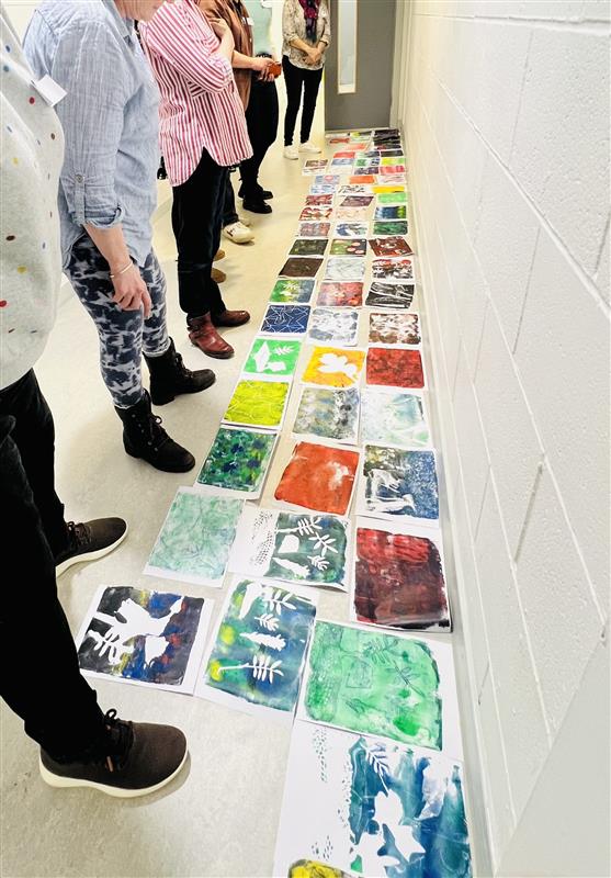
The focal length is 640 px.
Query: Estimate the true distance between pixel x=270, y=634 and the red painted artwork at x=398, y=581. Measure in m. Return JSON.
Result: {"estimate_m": 0.339}
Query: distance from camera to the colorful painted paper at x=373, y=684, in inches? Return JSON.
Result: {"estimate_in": 53.8}
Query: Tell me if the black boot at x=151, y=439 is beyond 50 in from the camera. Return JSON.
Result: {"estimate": true}
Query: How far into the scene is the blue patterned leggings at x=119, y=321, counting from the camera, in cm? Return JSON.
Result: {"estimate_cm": 160.7}
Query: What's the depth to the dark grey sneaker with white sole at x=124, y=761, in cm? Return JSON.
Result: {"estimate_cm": 121.8}
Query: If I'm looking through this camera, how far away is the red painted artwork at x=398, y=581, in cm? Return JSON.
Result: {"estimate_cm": 156.4}
